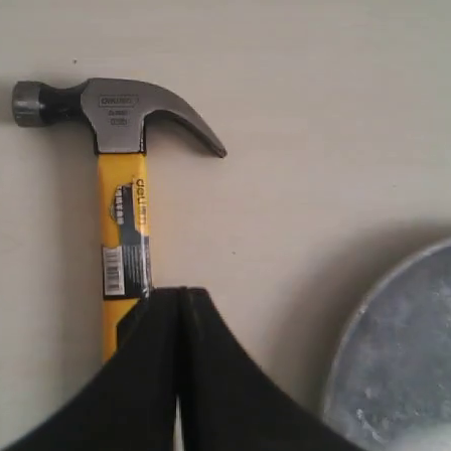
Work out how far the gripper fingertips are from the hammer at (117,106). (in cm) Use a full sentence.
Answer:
The hammer at (117,106) is located 15 centimetres from the end effector's fingertips.
